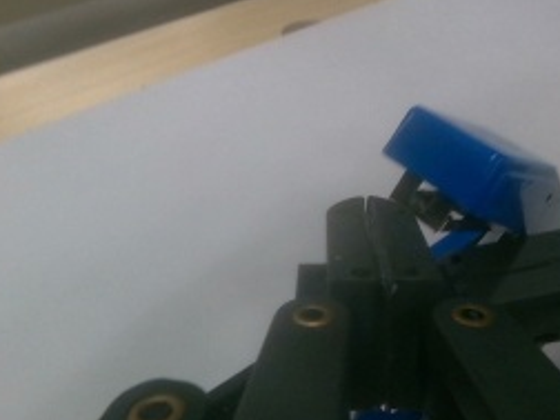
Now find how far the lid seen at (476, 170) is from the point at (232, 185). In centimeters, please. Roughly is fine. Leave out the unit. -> 15
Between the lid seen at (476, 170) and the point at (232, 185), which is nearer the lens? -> lid seen at (476, 170)
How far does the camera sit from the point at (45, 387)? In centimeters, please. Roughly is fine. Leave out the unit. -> 16
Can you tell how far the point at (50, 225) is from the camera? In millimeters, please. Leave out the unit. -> 211
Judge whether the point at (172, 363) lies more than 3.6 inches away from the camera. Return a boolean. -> true
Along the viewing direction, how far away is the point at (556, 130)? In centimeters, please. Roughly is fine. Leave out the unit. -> 26
